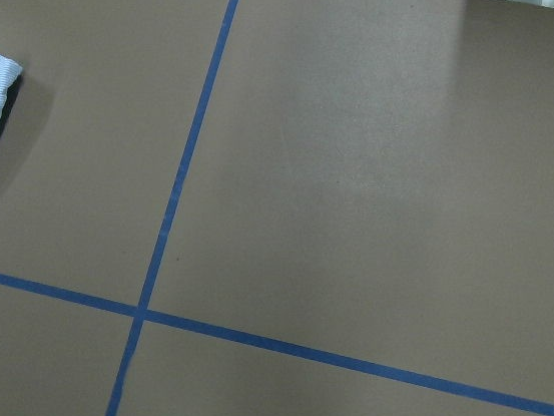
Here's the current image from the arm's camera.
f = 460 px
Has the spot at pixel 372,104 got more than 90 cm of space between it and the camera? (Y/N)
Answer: N
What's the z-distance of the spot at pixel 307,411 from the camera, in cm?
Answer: around 41.0 cm
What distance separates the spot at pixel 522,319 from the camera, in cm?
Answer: around 41.6 cm
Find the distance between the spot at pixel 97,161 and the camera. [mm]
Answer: around 479 mm
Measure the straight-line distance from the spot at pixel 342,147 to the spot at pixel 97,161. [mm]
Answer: around 251 mm
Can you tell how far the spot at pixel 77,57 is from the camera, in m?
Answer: around 0.509 m
